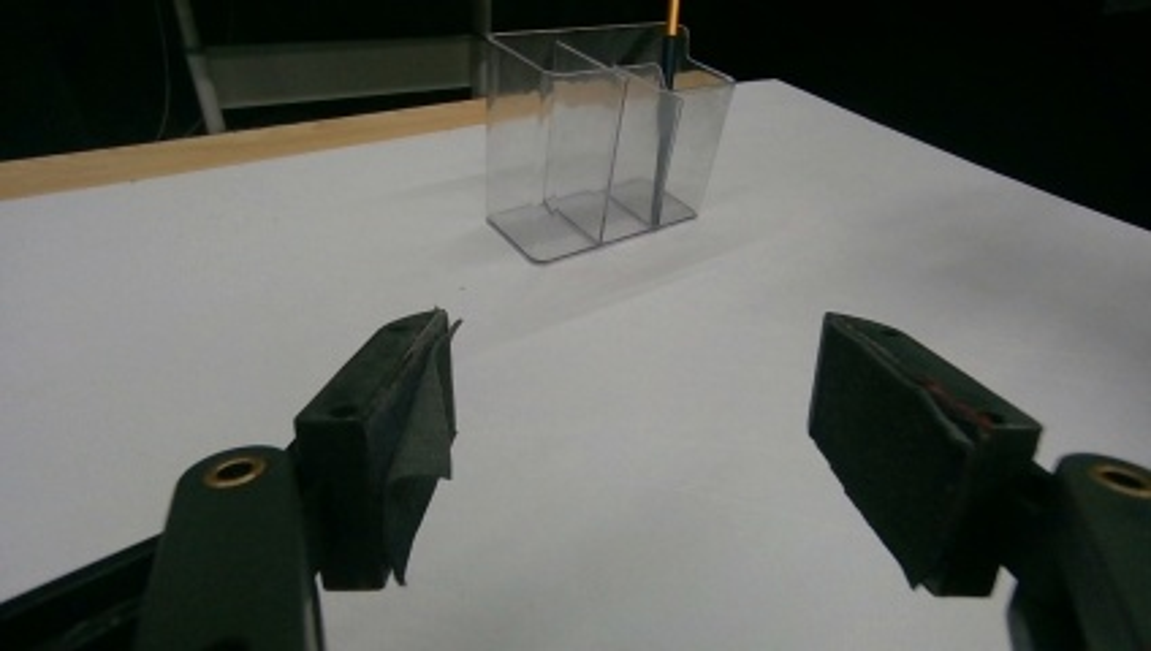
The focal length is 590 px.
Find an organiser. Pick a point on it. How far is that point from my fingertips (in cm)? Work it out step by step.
Where the fingertips would meet: at (626, 365), depth ≈ 11.4 cm
Organiser: at (601, 136), depth ≈ 28.9 cm
Ahead = object depth − fingertip depth = 28.9 − 11.4 = 17.5 cm
Right of the fingertips ≈ 0.3 cm
Down from the fingertips ≈ -10.0 cm
Distance = √(ahead² + right² + down²) = √(17.5² + 0.3² + (-10.0)²) = 20.2 cm
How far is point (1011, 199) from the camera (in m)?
0.467
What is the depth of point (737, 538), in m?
0.205
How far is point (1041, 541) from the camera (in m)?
0.062
